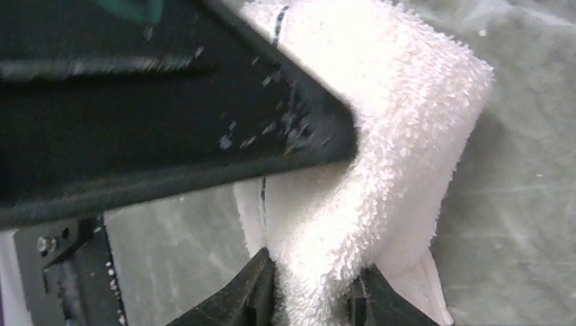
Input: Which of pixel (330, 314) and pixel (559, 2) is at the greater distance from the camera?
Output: pixel (559, 2)
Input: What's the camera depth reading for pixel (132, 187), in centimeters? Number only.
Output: 9.1
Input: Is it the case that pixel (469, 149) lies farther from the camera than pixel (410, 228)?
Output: yes
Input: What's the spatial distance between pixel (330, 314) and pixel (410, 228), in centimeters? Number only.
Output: 3.4
